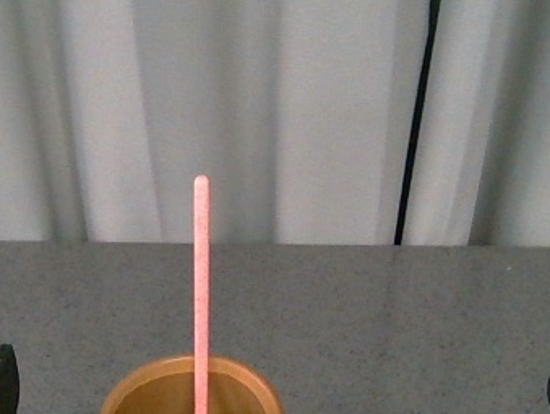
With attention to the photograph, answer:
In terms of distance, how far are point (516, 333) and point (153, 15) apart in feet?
1.300

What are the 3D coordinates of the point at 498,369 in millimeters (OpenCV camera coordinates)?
(170, 124, 506)

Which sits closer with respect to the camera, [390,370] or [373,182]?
[390,370]

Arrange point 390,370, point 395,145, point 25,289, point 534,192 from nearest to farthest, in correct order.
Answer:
point 390,370 < point 25,289 < point 395,145 < point 534,192

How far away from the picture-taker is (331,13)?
1.759 feet

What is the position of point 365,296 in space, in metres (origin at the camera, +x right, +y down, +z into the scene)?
(0.080, 0.080, 0.582)

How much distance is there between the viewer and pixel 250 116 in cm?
61.7

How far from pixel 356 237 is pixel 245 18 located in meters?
0.239

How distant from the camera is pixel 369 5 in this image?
20.94 inches

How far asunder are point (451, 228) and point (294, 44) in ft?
0.808

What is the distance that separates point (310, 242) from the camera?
66.0 cm

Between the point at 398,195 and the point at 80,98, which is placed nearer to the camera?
the point at 80,98

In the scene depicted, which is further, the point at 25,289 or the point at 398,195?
the point at 398,195

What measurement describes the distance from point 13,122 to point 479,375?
17.87 inches

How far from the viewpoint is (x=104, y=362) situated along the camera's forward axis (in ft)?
1.607

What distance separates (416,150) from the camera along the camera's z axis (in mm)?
639

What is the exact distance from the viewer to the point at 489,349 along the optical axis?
1.729 feet

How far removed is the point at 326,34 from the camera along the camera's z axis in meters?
0.546

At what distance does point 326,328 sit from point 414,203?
18.0 cm

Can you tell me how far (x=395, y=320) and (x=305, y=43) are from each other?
24.5 centimetres

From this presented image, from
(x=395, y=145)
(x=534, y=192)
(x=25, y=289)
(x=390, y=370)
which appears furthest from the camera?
(x=534, y=192)

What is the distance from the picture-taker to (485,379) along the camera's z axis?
496 millimetres

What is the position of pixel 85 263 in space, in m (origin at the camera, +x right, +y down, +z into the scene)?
(-0.183, 0.055, 0.607)
